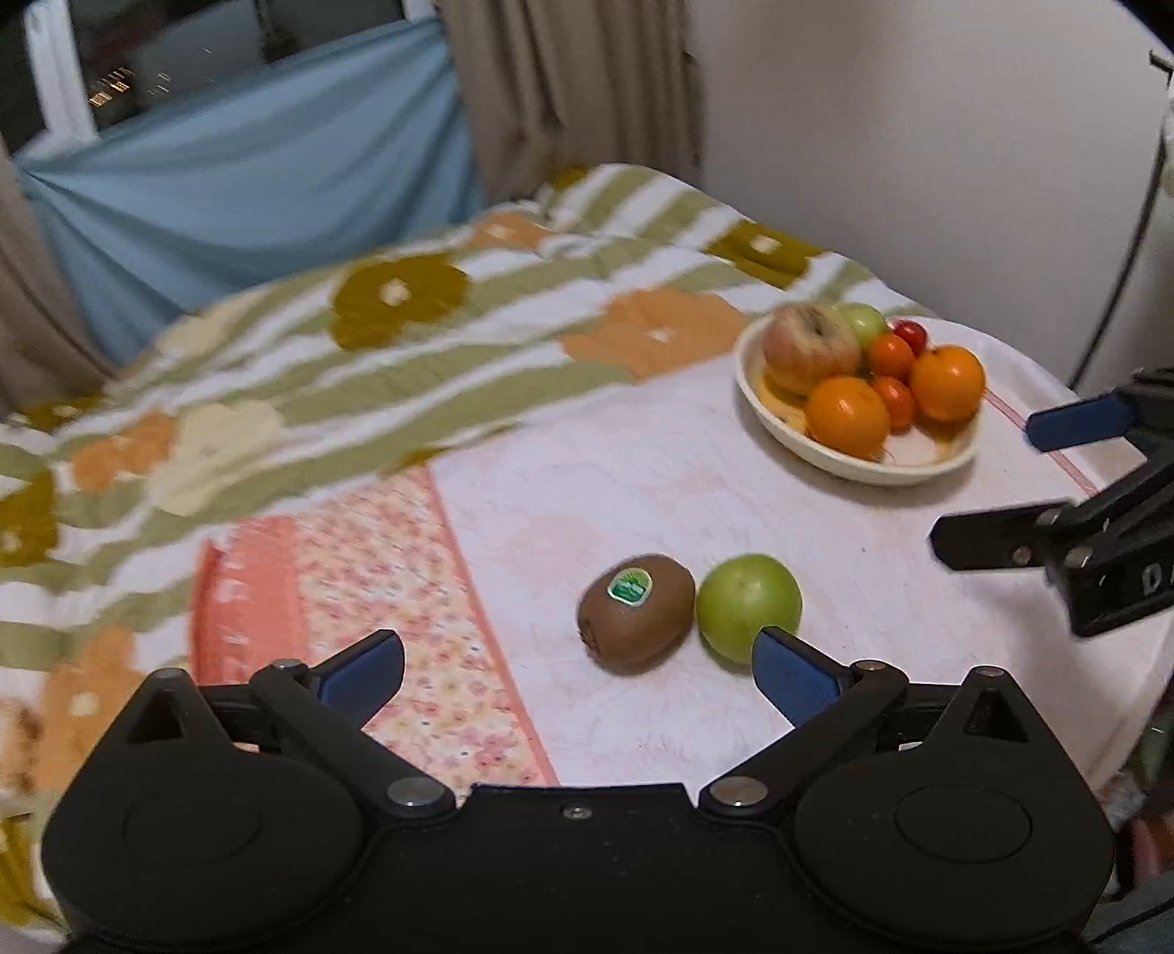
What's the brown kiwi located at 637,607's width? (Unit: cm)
6.3
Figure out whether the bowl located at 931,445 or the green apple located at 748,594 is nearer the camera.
green apple
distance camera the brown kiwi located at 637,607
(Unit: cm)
25.2
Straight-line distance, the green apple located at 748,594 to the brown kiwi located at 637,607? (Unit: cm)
5.1
